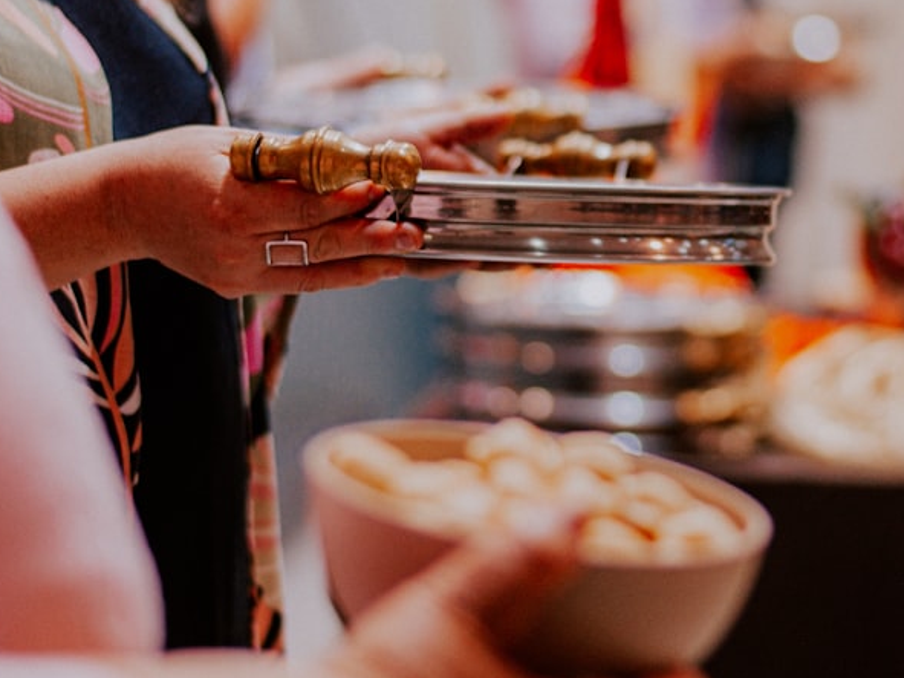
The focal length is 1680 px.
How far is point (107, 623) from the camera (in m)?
0.552
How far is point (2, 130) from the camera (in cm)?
79.1
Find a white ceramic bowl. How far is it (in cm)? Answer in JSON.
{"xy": [583, 608], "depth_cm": 58.6}
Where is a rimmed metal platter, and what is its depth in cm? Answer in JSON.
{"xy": [588, 221], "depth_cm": 71.7}
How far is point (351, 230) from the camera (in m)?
0.723
